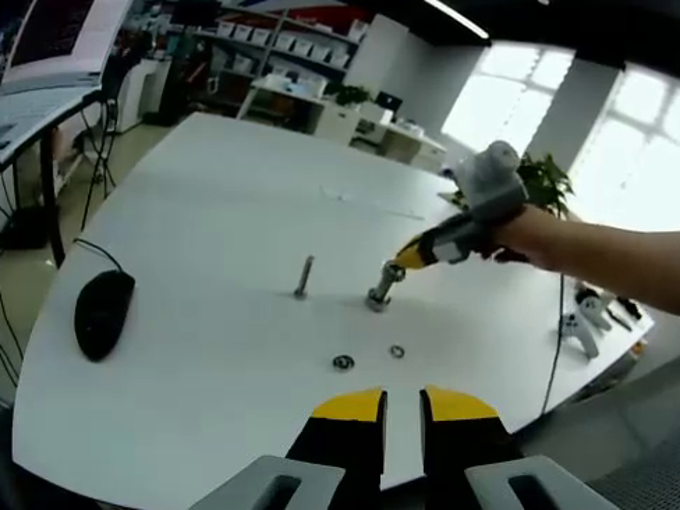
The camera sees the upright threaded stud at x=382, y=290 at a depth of 39.7 centimetres.
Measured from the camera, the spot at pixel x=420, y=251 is 34.5 centimetres away.
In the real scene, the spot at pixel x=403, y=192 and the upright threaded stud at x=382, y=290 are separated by 60.6 centimetres, point to point.
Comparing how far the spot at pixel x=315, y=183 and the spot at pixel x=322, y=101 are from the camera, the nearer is the spot at pixel x=315, y=183.
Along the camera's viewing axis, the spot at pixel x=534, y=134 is 247.9 centimetres out.
